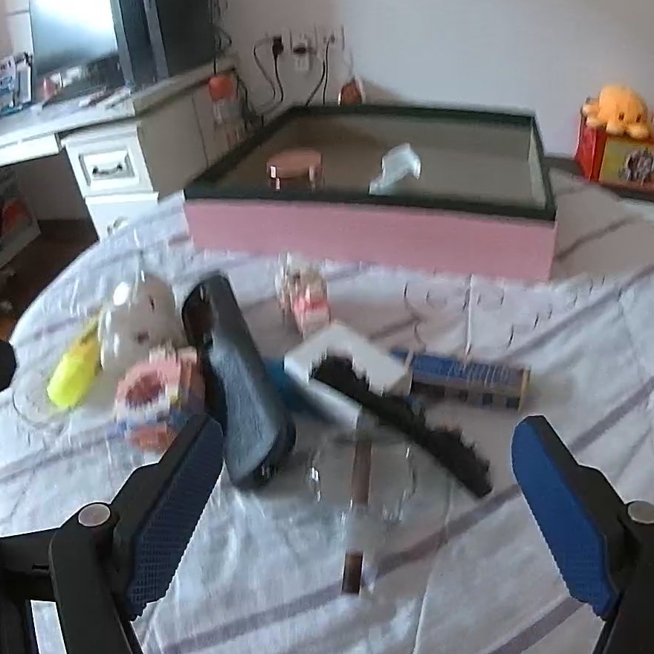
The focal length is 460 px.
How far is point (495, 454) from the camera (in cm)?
20.1
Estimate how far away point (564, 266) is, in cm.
31.3
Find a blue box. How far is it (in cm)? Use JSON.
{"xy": [466, 378], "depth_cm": 22.5}
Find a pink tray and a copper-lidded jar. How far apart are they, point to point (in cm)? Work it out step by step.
Pink tray: pixel (374, 235), depth ≈ 31.3 cm
Copper-lidded jar: pixel (293, 165), depth ≈ 34.9 cm
Difference in the image plane ≈ 8.9 cm
Depth difference = 34.9 − 31.3 = 3.6 cm
Total distance = √(difference in the image plane² + depth difference²) = √(8.9² + 3.6²) = 9.6 cm
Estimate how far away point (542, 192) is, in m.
0.32
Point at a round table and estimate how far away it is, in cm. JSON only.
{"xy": [633, 314], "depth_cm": 26.5}
